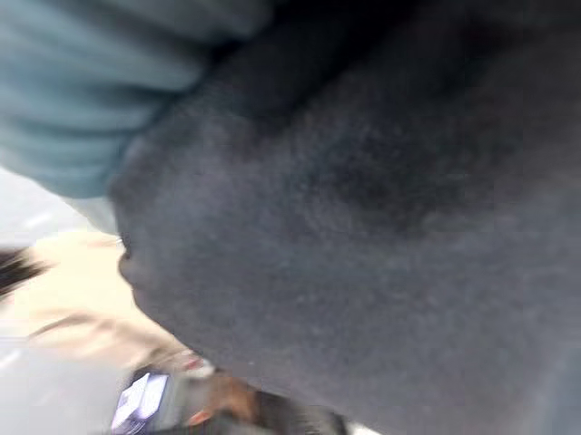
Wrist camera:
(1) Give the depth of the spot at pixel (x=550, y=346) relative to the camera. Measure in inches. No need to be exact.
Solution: approx. 2 inches
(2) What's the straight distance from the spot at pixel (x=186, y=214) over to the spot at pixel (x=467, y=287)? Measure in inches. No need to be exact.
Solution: approx. 3 inches
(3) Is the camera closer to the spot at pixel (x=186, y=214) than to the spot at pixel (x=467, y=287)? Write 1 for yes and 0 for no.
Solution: 0
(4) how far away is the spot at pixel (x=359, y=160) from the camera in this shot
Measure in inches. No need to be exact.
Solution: approx. 3 inches
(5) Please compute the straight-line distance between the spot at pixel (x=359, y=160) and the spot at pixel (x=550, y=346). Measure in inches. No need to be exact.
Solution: approx. 2 inches
